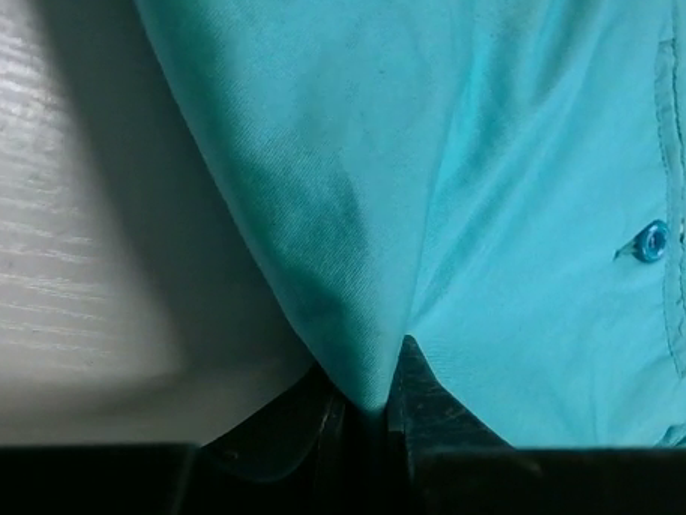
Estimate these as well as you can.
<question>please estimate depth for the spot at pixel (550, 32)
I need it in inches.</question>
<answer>The distance from the camera to the spot at pixel (550, 32) is 6.1 in.</answer>
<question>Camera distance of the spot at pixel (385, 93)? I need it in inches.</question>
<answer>Seen from the camera, the spot at pixel (385, 93) lies at a depth of 4.5 in.</answer>
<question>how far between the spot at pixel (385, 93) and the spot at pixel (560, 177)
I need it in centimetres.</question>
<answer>Between the spot at pixel (385, 93) and the spot at pixel (560, 177), the distance is 7.7 cm.</answer>
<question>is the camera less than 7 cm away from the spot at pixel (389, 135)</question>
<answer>no</answer>
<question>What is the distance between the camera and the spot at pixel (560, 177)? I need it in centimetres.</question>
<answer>The camera is separated from the spot at pixel (560, 177) by 16.8 cm.</answer>
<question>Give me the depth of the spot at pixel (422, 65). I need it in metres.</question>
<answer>Looking through the camera, the spot at pixel (422, 65) is about 0.119 m away.</answer>
